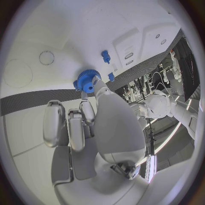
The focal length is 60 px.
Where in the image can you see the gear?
[87,79]

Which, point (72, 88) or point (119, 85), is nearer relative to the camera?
point (72, 88)

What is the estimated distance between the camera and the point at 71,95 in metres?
0.254

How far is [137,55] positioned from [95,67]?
126mm

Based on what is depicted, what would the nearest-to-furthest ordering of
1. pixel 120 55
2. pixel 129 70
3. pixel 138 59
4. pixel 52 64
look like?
pixel 52 64 → pixel 120 55 → pixel 138 59 → pixel 129 70

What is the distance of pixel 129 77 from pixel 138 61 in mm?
198

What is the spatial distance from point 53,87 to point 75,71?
7.4 centimetres

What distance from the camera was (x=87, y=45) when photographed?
7.3 centimetres

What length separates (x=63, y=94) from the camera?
0.200 m

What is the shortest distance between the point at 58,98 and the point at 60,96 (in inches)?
0.80

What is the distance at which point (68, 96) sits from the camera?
248 millimetres

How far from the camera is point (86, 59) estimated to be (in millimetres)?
100

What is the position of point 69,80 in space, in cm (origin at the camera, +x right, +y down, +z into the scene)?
(-8.2, -4.6, 13.7)

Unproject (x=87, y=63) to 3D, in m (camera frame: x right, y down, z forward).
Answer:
(-0.028, -0.067, 0.111)

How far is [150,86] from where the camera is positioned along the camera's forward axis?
313.9 centimetres

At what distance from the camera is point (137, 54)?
0.123 metres

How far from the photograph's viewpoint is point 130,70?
0.253 m

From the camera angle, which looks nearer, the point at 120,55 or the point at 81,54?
the point at 81,54
